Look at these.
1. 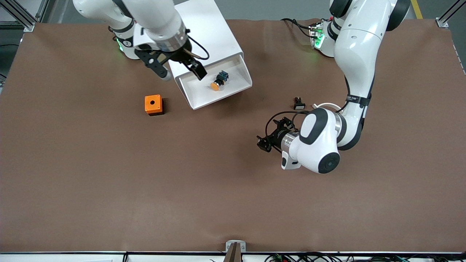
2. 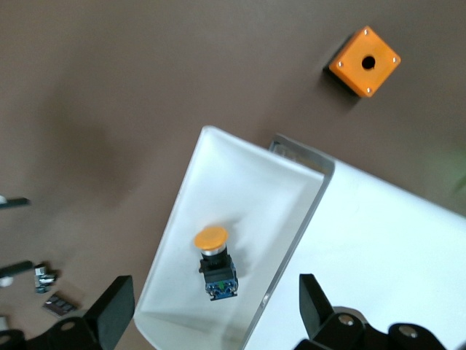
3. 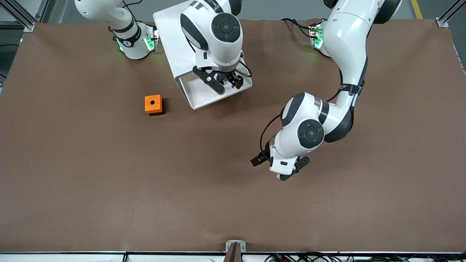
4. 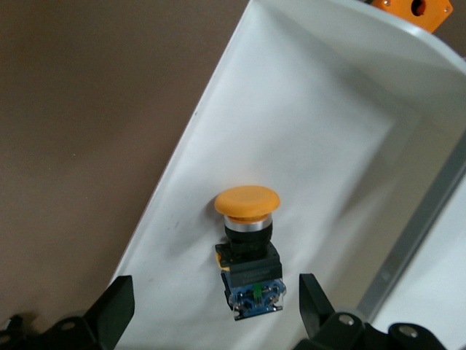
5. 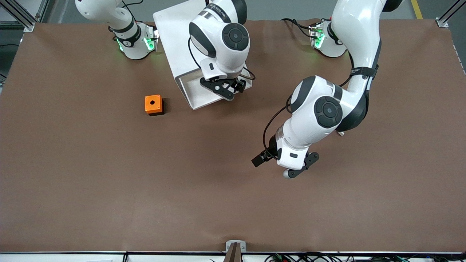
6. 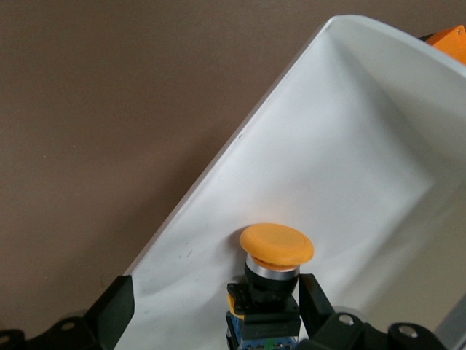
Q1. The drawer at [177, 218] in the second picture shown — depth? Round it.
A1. 33 cm

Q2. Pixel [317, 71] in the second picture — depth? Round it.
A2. 49 cm

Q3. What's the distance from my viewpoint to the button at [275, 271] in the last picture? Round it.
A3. 14 cm

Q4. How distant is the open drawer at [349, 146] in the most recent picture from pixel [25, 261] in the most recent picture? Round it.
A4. 40 cm

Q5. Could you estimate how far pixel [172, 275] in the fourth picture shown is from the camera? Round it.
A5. 20 cm

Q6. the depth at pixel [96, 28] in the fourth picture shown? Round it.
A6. 33 cm

